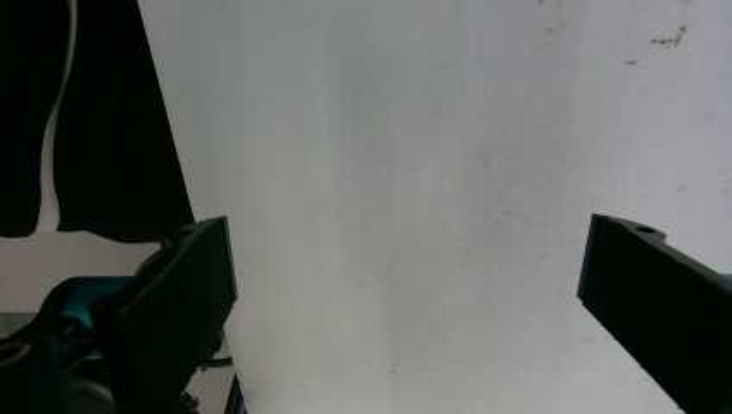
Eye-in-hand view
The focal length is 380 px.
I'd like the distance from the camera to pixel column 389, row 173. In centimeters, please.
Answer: 19.3 centimeters.
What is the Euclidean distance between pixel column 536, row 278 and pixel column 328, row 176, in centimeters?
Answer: 12.8 centimeters.
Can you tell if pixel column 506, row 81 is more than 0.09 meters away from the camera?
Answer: Yes.
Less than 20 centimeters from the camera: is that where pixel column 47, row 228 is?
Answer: No.
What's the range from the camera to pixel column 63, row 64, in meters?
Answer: 0.267 meters.
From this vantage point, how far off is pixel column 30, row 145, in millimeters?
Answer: 281 millimeters.
